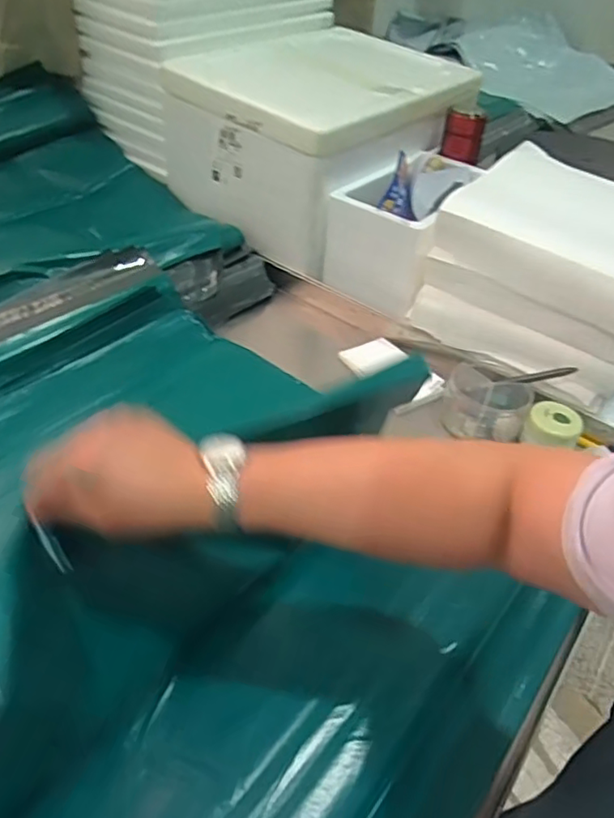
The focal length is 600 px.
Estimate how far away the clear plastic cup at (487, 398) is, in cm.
72.1
